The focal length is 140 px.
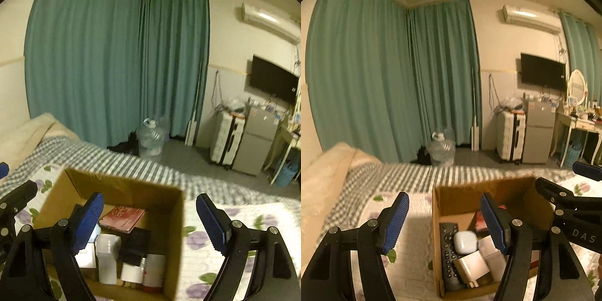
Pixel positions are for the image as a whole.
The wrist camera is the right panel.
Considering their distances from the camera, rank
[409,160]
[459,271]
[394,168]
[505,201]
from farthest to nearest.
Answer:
[409,160], [394,168], [505,201], [459,271]

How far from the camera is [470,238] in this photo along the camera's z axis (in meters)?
0.232

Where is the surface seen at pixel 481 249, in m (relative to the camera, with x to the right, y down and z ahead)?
(0.057, 0.177, 0.209)

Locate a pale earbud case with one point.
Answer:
(465, 239)

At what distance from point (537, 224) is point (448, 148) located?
1.319 metres

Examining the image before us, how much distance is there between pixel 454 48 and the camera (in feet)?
5.378

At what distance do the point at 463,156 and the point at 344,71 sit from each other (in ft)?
5.776

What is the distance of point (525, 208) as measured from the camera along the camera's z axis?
28.5 cm

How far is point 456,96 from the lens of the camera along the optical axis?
1919 mm

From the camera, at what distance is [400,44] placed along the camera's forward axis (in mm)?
1380

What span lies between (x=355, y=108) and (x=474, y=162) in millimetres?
1505

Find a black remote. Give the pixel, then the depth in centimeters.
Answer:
(447, 250), 21.9 centimeters

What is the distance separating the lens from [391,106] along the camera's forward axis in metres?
1.355

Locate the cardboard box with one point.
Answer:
(436, 234)

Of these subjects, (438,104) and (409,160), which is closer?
(409,160)

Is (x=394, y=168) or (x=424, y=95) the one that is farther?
(x=424, y=95)

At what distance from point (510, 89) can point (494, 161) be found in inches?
39.51

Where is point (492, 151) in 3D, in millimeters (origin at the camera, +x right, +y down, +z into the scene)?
(622, 8, 2097)

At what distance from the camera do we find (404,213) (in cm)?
10.0

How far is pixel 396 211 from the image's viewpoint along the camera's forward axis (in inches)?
3.38
